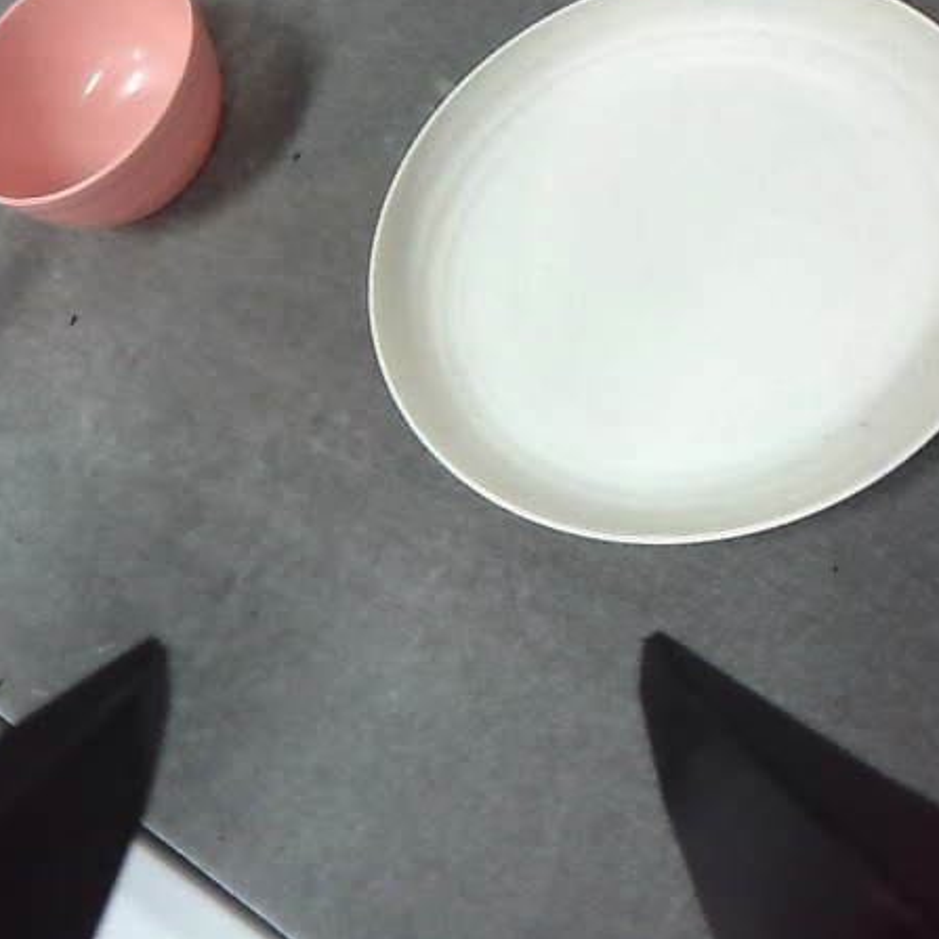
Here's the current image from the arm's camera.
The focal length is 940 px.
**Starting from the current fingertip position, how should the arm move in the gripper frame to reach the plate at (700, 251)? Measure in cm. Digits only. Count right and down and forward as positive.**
(+10.1, -1.6, +21.8)

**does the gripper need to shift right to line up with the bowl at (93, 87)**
No.

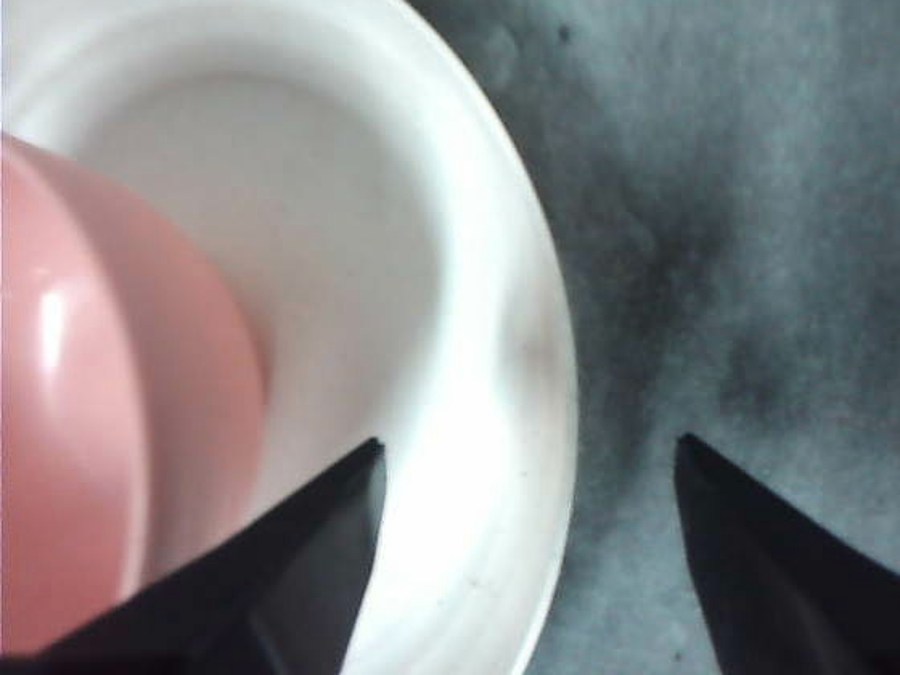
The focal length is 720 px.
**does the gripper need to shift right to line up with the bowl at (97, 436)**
No.

